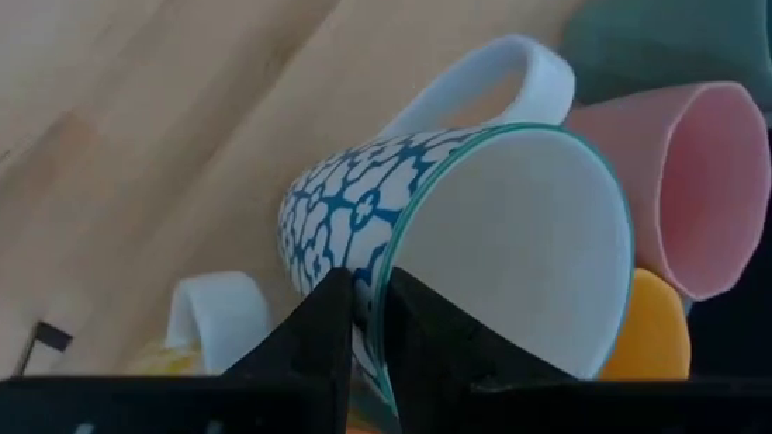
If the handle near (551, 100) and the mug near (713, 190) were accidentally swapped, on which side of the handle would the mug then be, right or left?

left

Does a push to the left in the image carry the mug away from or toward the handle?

toward

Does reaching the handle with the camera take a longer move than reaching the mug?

no

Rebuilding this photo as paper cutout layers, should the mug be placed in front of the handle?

no

